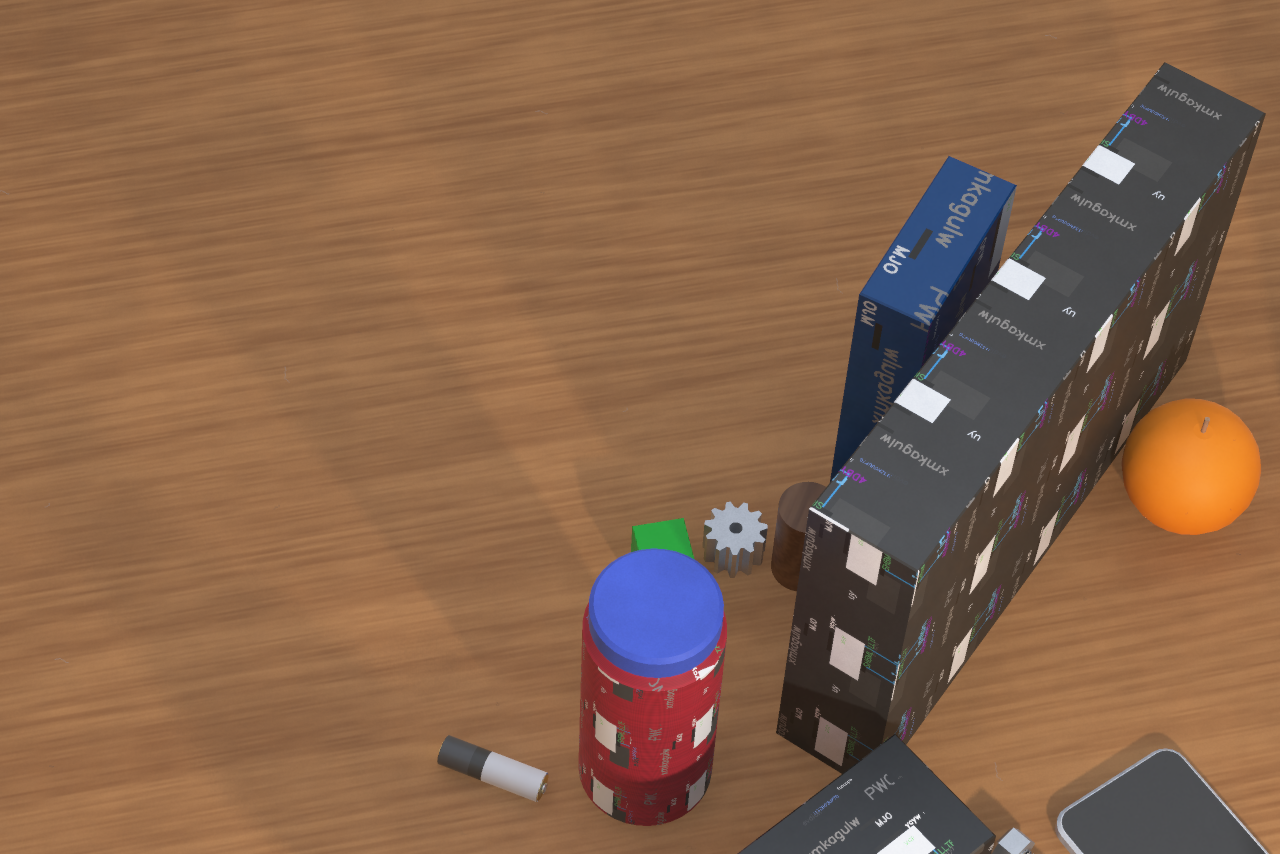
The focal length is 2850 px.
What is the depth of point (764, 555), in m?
1.39
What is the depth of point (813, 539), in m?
1.19
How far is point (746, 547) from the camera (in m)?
1.36
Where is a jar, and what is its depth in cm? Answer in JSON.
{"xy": [650, 686], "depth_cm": 119.1}
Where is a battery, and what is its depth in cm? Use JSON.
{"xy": [492, 768], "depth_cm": 130.0}
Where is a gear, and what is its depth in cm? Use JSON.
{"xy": [734, 539], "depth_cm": 136.5}
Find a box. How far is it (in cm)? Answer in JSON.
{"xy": [1011, 422], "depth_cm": 119.7}
